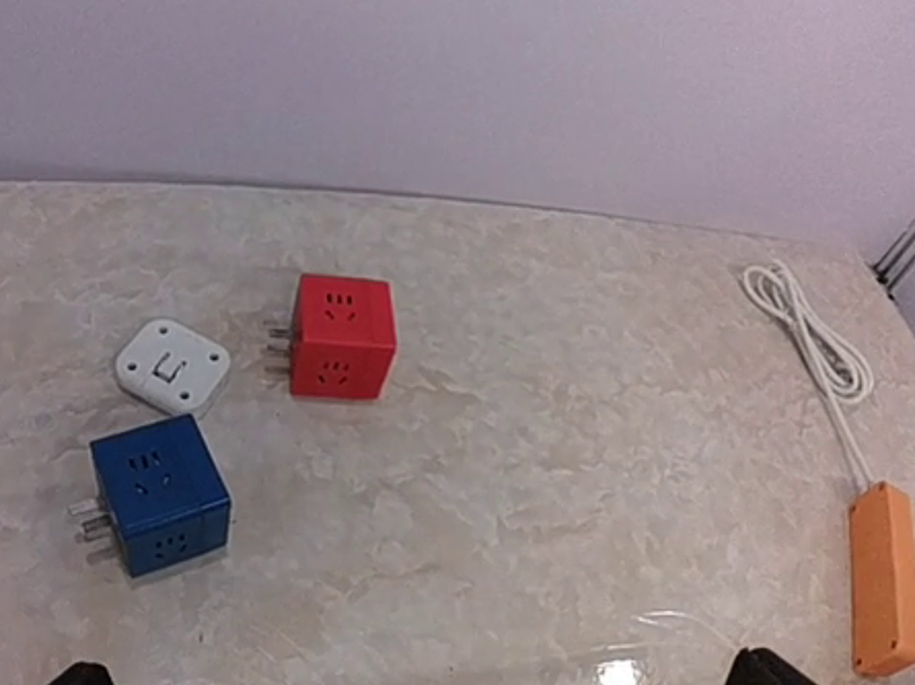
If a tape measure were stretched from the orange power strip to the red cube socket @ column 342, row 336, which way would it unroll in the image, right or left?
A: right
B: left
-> B
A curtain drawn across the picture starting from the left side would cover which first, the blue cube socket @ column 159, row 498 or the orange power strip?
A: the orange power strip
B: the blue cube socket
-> B
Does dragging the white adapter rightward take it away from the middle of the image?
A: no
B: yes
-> A
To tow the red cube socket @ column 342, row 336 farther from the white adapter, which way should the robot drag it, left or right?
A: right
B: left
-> A
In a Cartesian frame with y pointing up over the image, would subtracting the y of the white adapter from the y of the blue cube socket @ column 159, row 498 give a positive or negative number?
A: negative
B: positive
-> A
